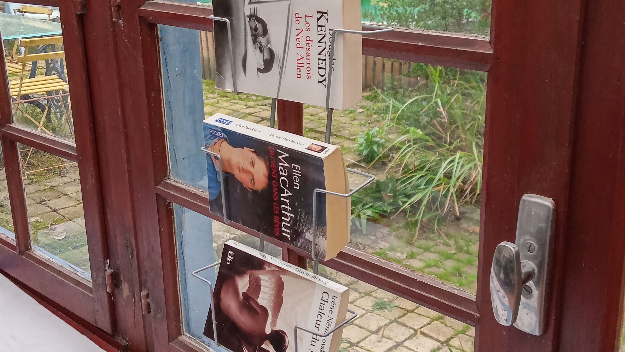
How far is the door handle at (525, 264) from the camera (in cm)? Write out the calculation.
Endpoints: (533, 194), (517, 329)
Real size ≈ 12.8 cm
Size in pixels = √((533 − 517)² + (329 − 194)²) = 136 px
Focal length ≈ 790 px
Depth = focal length × real size ÷ size in pixels = 790 × 12.8 ÷ 136 = 74.4 cm
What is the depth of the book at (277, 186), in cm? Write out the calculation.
Endpoints: (207, 186), (349, 186)
Real size ≈ 14.8 cm
Size in pixels = 349 − 207 = 142 px
Depth = focal length × real size ÷ size in pixels = 790 × 14.8 ÷ 142 = 82.3 cm
